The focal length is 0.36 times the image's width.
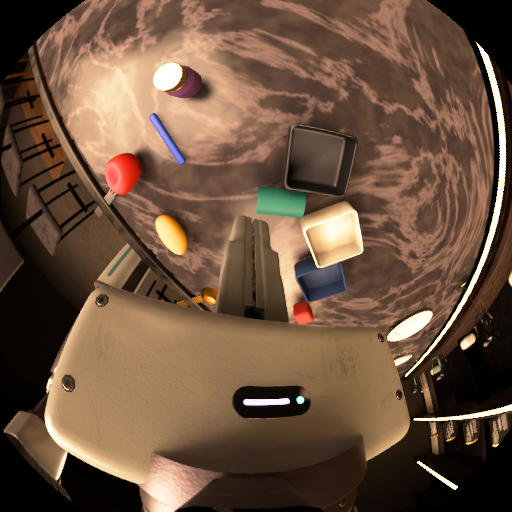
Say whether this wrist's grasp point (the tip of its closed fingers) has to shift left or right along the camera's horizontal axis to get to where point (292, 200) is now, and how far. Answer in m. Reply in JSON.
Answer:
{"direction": "right", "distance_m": 0.061}

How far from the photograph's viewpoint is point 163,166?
0.28 meters

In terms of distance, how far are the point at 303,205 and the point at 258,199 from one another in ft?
0.23

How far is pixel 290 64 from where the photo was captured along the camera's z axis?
167 mm

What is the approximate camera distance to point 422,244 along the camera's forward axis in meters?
0.34

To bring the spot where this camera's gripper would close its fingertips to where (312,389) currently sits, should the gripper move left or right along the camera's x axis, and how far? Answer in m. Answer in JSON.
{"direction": "right", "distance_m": 0.020}

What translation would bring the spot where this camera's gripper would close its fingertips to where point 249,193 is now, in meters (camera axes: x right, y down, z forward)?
(-0.006, -0.080, 0.169)

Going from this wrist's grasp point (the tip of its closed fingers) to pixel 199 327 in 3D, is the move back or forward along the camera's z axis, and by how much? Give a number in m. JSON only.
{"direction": "back", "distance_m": 0.101}

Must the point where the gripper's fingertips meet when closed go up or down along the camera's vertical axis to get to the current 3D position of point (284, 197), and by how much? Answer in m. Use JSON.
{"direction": "up", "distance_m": 0.060}

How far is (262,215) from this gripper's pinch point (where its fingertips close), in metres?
0.20

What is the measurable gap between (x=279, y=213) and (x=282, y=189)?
39 millimetres

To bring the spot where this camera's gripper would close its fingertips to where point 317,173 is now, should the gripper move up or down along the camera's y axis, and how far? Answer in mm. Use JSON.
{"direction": "up", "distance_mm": 107}

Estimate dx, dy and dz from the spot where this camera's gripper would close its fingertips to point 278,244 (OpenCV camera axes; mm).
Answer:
(51, 6, 232)

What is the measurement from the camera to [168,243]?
0.34 meters

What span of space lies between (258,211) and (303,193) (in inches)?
3.04

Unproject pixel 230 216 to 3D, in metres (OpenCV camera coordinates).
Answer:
(-0.048, -0.075, 0.343)

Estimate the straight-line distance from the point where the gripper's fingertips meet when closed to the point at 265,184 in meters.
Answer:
0.18

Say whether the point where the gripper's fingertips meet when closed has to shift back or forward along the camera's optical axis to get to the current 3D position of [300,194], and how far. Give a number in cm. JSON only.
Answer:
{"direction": "forward", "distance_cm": 12.9}

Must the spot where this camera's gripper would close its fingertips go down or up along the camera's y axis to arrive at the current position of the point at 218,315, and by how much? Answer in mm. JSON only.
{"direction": "down", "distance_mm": 46}

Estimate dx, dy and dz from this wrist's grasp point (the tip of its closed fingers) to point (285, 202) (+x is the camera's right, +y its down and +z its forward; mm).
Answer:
(50, -52, 129)
